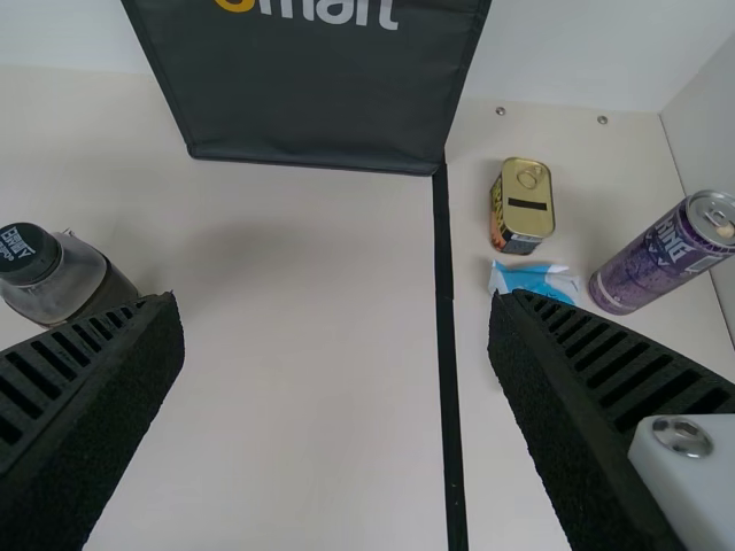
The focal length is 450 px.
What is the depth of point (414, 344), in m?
0.448
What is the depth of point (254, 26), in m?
0.374
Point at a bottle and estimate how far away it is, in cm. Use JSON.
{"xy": [57, 280], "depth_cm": 30.6}
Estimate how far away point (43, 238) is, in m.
0.292
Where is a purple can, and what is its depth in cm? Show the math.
Location: (693, 238)
Opposite edges: (651, 228), (683, 282)
Size in the image = √((683 - 651)² + (282 - 228)²) = 63 px
Physical size ≈ 5.4 cm
Depth = focal length · physical size / size in the image = 450 · 5.4 / 63 = 38.6 cm
